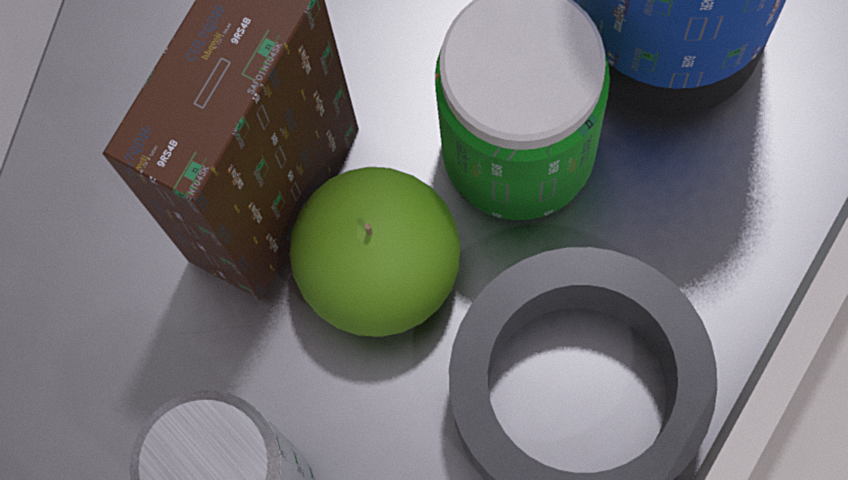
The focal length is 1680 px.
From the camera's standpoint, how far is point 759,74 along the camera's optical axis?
748 millimetres

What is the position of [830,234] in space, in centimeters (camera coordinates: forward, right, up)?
(70.4, 17.0, 0.2)

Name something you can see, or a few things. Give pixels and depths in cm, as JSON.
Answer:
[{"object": "jar", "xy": [520, 104], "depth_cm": 62.8}]

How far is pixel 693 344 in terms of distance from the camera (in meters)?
0.673

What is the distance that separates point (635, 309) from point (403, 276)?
9.8 centimetres

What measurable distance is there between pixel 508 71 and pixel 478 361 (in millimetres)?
121

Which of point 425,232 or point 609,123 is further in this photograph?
point 609,123

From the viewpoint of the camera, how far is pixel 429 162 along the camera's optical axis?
0.745 meters

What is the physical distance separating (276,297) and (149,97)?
0.568ft

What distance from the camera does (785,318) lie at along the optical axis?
691mm

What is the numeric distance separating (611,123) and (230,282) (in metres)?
0.182

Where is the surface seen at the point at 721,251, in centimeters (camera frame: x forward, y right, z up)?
(73.0, 12.9, -0.5)

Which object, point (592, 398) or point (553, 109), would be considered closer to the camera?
point (553, 109)

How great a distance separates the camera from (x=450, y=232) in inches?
27.10

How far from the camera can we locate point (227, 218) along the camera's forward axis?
62.0cm

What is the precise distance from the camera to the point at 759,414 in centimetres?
63.8

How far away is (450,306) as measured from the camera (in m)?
0.729

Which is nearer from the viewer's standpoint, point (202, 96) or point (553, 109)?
point (202, 96)
